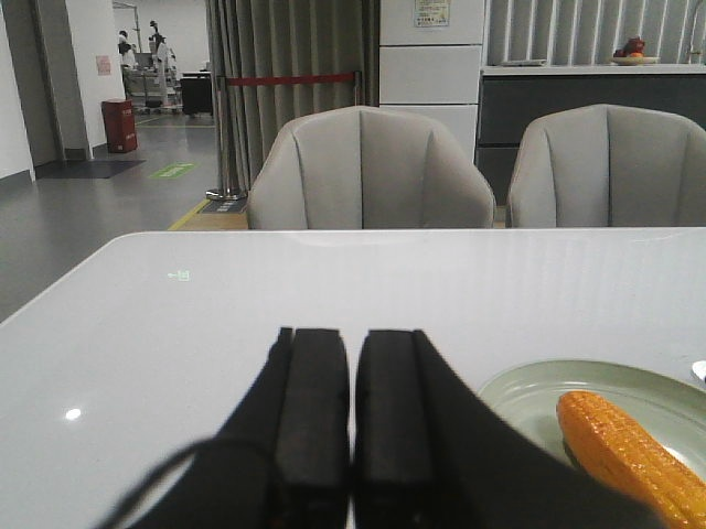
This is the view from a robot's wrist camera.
Where along the depth axis is the spot at (341, 478), counting from the camera in cm? Tell me briefly. Answer: Close to 7.3 cm.
The spot at (627, 143) and the spot at (243, 313): distance in cm? Tell me briefly. Answer: About 94.7 cm apart.
Which one is farther, camera-wise: the spot at (243, 313) or the spot at (661, 200)? Tell me briefly. Answer: The spot at (661, 200), it's more distant.
How much distance separates the camera from the spot at (564, 294) in cm? Tell me briefly. Answer: Roughly 64.4 cm from the viewpoint.
Let me know the depth of the spot at (613, 255). I need it in cm. Tell me briefly. Answer: Depth: 76.7 cm.
how far is it the spot at (613, 255) to the spot at (456, 160)
I need it in cm. Tell me briefly. Answer: That's roughly 42.1 cm.
How far does the camera sit from the spot at (627, 143) in cm? Tell me briefly. Answer: Estimated at 116.8 cm.
